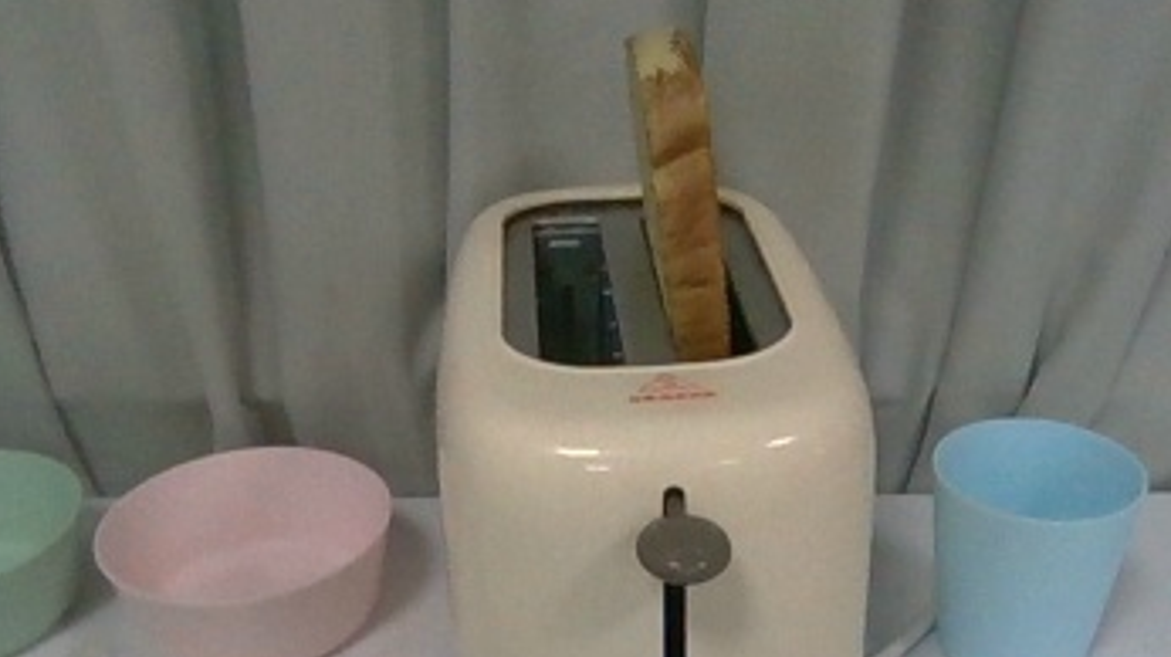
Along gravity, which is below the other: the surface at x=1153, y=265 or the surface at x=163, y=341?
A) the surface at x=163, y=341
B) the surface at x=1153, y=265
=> A)
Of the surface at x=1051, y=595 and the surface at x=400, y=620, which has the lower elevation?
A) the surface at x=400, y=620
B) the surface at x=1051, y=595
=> A)
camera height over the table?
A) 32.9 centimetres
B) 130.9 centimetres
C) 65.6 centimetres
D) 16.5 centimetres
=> A)
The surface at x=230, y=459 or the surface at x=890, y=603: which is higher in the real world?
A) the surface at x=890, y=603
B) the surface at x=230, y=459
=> B)
